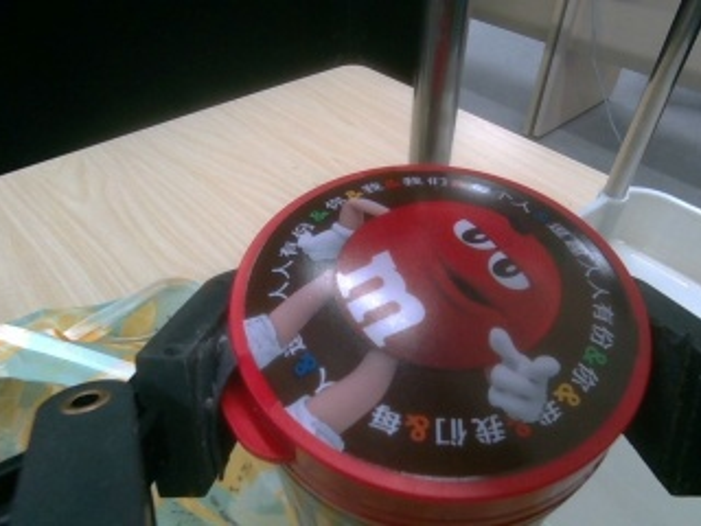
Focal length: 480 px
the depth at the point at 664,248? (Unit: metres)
0.275 m.
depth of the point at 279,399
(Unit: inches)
2.5 in.
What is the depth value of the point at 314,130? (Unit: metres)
0.463 m.
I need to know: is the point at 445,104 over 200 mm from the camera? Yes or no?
No.
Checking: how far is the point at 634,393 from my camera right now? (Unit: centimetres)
6.4 cm.
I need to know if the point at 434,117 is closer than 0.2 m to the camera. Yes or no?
Yes.
